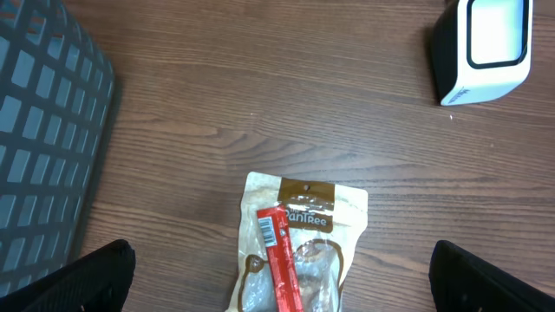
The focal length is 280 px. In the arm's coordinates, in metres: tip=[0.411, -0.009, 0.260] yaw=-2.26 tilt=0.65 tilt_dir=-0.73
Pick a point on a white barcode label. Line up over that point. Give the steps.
White barcode label: pixel (264, 221)
Spot straight below the gripper: (271, 226)
Error right in the image ≈ -0.007 m
Error up in the image ≈ 0.004 m
Image right, in the arm's axes = (cos(yaw), sin(yaw)) = (cos(-2.26), sin(-2.26)) = (-0.636, -0.772)
Image up, in the arm's axes = (-sin(yaw), cos(yaw)) = (0.772, -0.636)
Move = error right × image right + error up × image up = -0.007 × (-0.636, -0.772) + 0.004 × (0.772, -0.636) = (0.008, 0.003) m
New position = tip + move = (0.411, -0.009) + (0.008, 0.003) = (0.419, -0.006) m
Length of the move = √(0.008² + 0.003²) = 0.009 m
Lined up before the move (within 0.02 m)? 0.009 < 0.02, so yes
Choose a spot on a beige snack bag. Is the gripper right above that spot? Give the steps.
Beige snack bag: pixel (326, 206)
Spot straight below the gripper: (271, 226)
Error right in the image ≈ 0.068 m
Error up in the image ≈ 0.023 m
Image right, in the arm's axes = (cos(yaw), sin(yaw)) = (cos(-2.26), sin(-2.26)) = (-0.636, -0.772)
Image up, in the arm's axes = (-sin(yaw), cos(yaw)) = (0.772, -0.636)
Move = error right × image right + error up × image up = 0.068 × (-0.636, -0.772) + 0.023 × (0.772, -0.636) = (-0.025, -0.067) m
New position = tip + move = (0.411, -0.009) + (-0.025, -0.067) = (0.386, -0.076) m
Length of the move = √((-0.025)² + (-0.067)²) = 0.072 m
Lined up (within 0.02 m)? 0.072 ≥ 0.02, so no
